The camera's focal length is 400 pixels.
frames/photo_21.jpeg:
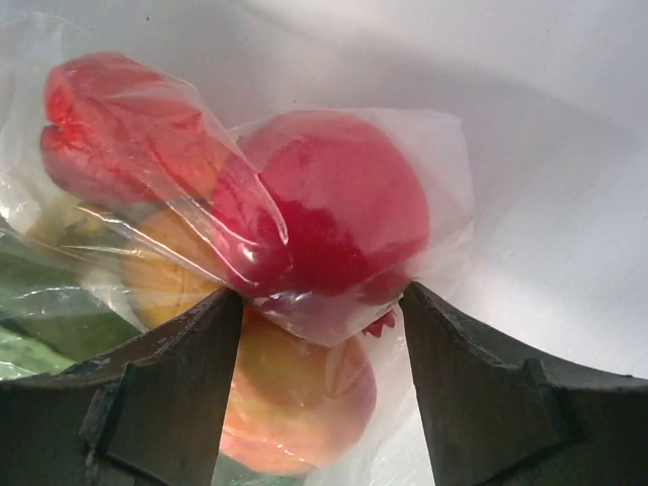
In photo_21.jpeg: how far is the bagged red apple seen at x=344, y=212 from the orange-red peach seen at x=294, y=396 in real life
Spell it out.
Seven centimetres
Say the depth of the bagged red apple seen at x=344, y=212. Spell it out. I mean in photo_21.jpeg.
Twelve centimetres
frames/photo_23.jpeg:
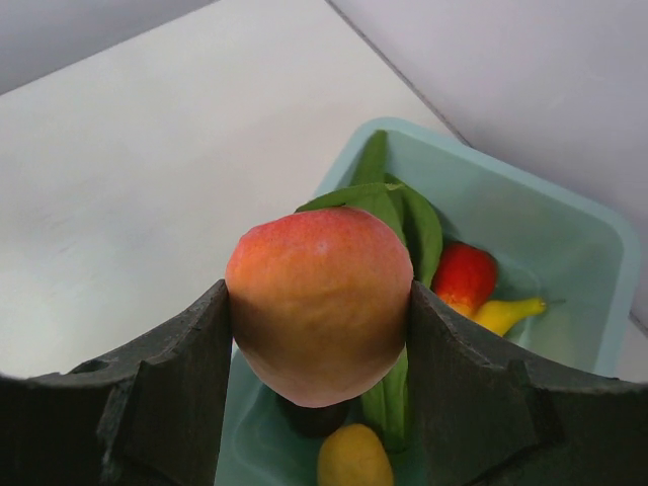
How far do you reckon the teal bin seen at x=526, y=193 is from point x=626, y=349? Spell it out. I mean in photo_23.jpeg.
Twenty-two centimetres
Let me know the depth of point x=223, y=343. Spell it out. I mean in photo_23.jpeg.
Twelve centimetres
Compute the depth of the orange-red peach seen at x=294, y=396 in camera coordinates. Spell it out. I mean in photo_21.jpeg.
Fourteen centimetres
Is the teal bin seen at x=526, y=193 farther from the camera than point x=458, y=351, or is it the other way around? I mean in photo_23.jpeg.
The teal bin seen at x=526, y=193
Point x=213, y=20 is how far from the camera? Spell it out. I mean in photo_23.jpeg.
Fifty-four centimetres
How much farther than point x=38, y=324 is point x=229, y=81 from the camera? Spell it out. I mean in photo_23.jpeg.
Eleven centimetres
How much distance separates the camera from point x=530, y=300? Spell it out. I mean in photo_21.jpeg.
Seventeen centimetres
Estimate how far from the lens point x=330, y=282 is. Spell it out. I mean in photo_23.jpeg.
Twelve centimetres
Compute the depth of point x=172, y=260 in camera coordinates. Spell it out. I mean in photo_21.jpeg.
Fifteen centimetres
